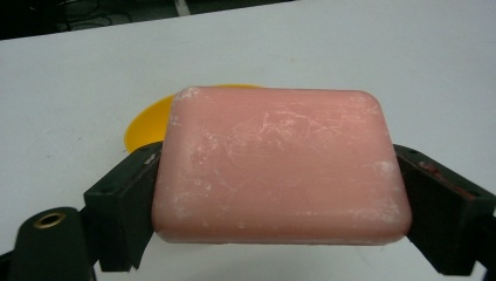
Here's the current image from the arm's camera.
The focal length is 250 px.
<question>Do you know how wide the pink soap bar at column 280, row 175 is in cm? Roughly is fine.</question>
<answer>5</answer>
